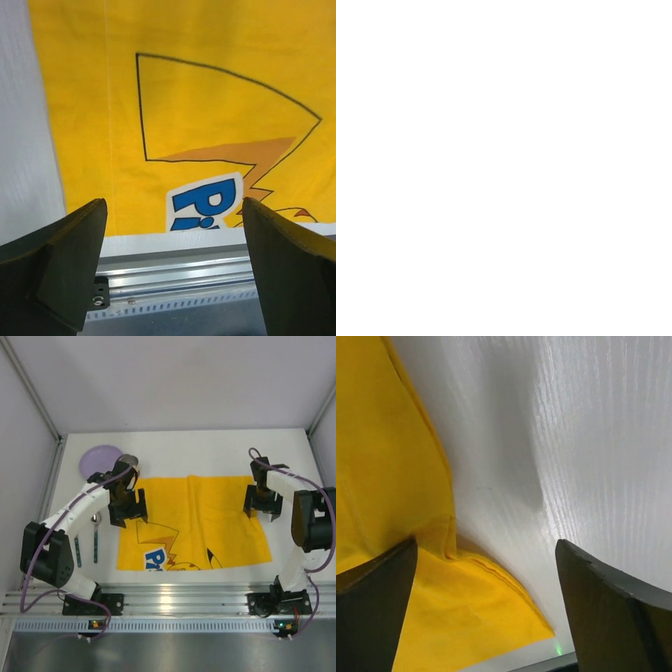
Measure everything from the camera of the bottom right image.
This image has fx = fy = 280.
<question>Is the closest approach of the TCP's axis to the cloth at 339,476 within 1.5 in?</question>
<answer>nope</answer>
